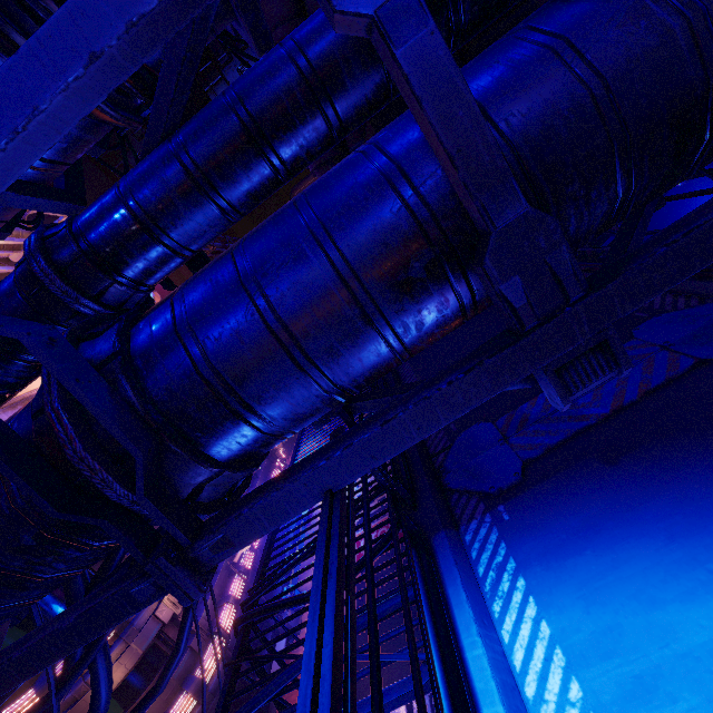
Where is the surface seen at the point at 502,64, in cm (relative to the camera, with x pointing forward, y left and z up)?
(185, -76, 152)

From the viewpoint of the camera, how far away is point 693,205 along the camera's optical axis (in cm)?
1353

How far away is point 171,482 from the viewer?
2211mm

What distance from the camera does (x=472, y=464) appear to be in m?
3.56

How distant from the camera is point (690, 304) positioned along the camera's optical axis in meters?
3.64

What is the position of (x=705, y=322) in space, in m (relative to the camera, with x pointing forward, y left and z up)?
(3.27, -3.21, 0.31)

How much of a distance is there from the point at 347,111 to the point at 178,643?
211 inches

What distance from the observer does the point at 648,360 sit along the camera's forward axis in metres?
3.31

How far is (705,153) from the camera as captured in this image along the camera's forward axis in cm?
197

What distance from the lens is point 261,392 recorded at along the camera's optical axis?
210 cm

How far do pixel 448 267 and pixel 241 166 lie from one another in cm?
163

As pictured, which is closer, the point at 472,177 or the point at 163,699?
the point at 472,177

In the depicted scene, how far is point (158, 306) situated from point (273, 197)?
83.0 meters

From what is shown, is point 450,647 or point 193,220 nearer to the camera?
point 450,647

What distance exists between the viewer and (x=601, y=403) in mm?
3217

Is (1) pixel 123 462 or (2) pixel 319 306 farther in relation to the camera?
(1) pixel 123 462

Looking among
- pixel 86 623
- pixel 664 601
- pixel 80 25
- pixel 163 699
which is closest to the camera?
pixel 80 25

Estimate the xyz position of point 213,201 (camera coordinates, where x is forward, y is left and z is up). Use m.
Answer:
(2.55, 1.02, 1.11)

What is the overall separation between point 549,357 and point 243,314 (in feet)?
5.35

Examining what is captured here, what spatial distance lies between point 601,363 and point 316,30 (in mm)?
2606

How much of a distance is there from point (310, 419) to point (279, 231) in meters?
1.23

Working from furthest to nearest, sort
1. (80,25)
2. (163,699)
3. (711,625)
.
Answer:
1. (163,699)
2. (711,625)
3. (80,25)

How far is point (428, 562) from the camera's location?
2682 mm
